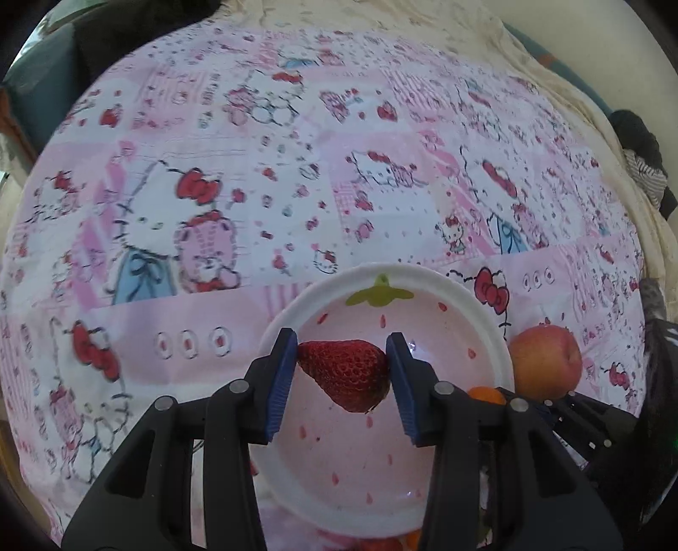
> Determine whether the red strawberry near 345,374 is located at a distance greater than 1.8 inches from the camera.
yes
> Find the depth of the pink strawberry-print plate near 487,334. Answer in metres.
0.183 metres
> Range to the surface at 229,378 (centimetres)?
14.4 centimetres
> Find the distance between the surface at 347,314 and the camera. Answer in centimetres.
17.9 centimetres
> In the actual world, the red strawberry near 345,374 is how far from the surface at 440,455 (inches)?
2.4 inches
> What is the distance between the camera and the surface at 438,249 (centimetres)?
20.6 centimetres
